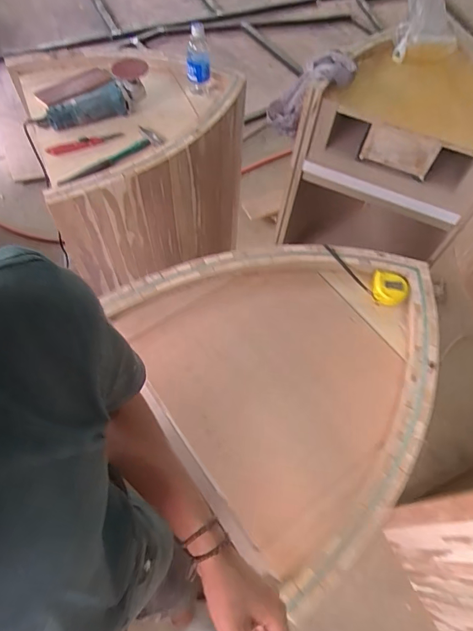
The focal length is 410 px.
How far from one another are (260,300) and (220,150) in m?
0.668

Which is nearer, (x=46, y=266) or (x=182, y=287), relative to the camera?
(x=46, y=266)

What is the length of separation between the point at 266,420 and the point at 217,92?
107.5cm

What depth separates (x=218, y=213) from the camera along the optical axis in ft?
5.134

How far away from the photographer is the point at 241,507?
25.78 inches

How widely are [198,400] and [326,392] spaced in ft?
0.784

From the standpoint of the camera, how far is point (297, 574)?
0.587 m

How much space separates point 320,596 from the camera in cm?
134.4

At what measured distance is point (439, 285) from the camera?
7.423 feet

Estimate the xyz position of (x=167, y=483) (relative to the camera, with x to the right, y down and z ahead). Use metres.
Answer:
(-0.075, 0.181, 0.442)

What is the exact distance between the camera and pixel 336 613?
1.344m

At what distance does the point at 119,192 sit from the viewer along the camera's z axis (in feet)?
3.393

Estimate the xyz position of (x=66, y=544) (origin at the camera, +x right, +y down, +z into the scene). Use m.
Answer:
(-0.104, 0.140, 0.250)

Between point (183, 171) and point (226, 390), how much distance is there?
0.709 metres

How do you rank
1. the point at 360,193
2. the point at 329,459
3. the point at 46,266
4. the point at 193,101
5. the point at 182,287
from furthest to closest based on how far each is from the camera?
the point at 360,193 > the point at 193,101 > the point at 182,287 > the point at 329,459 > the point at 46,266

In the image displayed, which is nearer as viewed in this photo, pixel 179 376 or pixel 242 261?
pixel 179 376

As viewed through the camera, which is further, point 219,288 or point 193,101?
point 193,101

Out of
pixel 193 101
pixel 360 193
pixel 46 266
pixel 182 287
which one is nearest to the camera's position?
pixel 46 266

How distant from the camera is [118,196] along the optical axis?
104.0 cm

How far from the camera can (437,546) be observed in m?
1.147

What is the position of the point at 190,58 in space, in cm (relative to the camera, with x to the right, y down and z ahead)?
(-14.2, -79.2, 126.7)

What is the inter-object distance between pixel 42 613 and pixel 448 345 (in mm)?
2198

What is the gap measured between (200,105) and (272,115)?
1.387 feet
